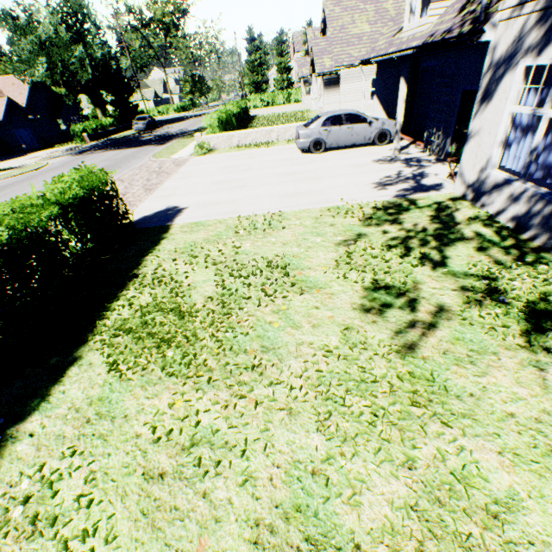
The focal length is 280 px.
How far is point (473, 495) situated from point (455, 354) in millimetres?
1560

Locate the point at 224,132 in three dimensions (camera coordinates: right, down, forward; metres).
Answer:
(-3.45, -9.65, 18.55)

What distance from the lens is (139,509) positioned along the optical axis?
8.40 ft

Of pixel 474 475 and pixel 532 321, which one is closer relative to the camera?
pixel 474 475

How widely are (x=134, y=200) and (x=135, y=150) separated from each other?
14.6 metres

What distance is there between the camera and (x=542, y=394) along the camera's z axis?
117 inches

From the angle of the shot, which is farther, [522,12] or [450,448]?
[522,12]

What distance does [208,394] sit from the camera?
345cm

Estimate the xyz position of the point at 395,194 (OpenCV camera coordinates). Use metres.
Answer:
(3.46, -2.36, 7.99)

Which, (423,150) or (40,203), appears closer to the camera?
(40,203)

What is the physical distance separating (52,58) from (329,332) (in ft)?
159

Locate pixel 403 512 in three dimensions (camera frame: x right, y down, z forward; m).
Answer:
(1.07, 1.99, 2.32)

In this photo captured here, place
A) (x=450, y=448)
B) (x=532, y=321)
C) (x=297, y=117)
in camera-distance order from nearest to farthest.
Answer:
(x=450, y=448)
(x=532, y=321)
(x=297, y=117)

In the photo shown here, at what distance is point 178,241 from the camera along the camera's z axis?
723cm

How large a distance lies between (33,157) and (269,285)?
33861 mm

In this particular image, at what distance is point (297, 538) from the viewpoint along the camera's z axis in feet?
7.44

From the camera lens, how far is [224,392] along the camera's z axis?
3.44 m

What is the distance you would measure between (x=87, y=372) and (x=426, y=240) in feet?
21.3

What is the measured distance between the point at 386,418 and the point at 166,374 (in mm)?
2792

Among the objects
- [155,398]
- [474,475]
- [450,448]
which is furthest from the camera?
[155,398]

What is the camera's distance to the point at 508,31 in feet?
17.6

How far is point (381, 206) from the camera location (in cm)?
741

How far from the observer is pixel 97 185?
6.63 metres
